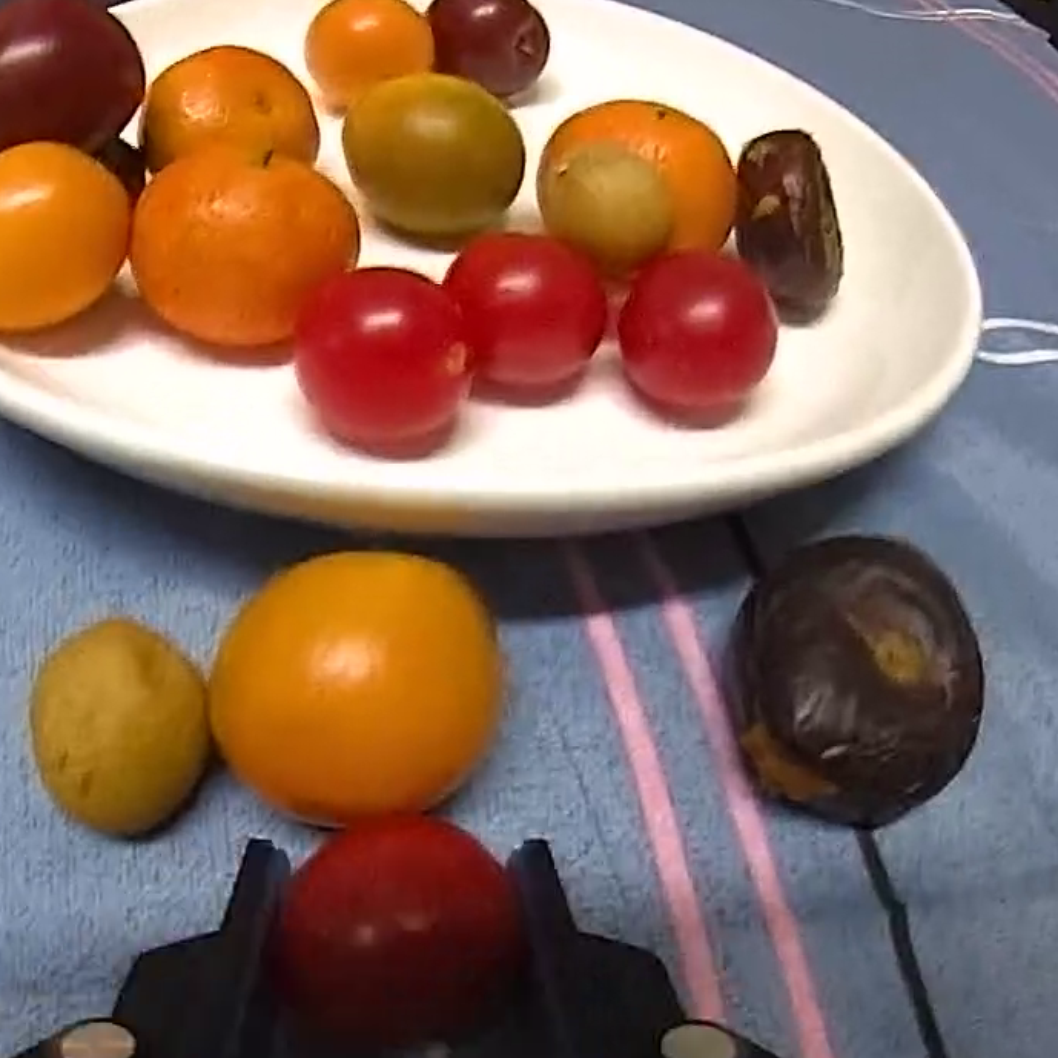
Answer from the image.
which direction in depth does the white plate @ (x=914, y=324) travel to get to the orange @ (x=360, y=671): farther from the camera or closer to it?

closer

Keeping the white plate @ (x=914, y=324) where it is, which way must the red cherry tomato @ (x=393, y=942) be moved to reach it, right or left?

right

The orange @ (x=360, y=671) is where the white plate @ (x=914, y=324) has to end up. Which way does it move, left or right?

left

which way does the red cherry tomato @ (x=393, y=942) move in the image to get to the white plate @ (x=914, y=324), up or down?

up

